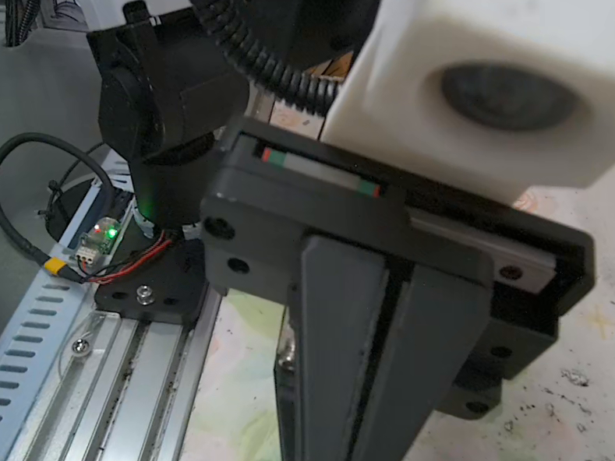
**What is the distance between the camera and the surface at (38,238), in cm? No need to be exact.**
Roughly 41 centimeters from the viewpoint.

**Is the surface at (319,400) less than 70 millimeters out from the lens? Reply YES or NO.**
NO

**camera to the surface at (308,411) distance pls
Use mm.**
110 millimeters from the camera.

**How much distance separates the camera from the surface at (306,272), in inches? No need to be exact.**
The surface at (306,272) sits about 5 inches away.

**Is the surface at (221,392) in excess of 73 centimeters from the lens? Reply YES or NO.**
NO

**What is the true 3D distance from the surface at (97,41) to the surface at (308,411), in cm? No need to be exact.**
I'd say 28 centimeters.

